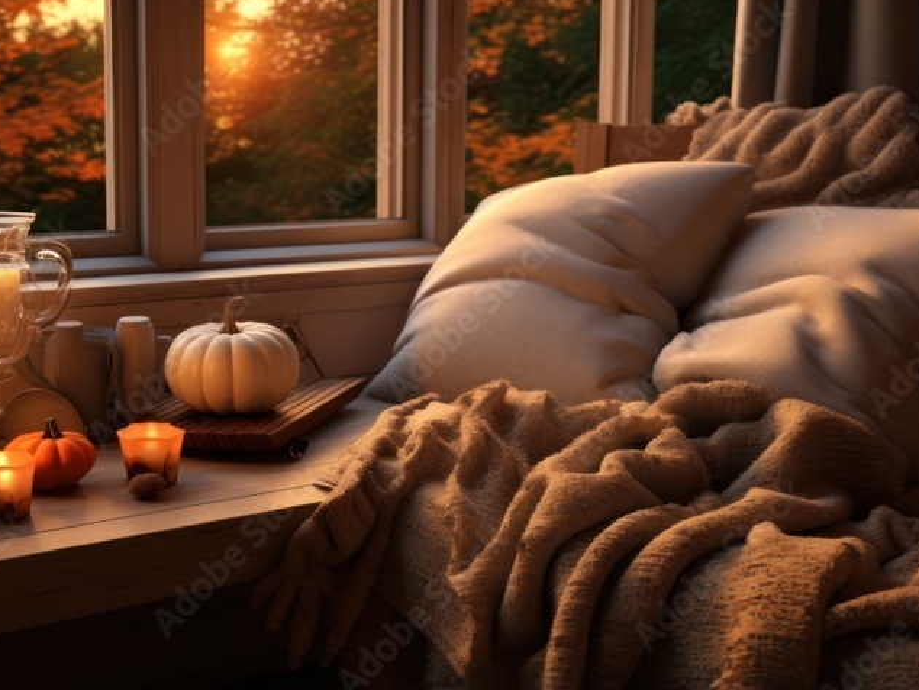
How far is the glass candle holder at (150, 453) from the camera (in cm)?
140.2
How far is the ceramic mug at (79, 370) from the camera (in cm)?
161.4
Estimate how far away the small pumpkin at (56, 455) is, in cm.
139.3
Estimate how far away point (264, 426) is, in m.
1.592
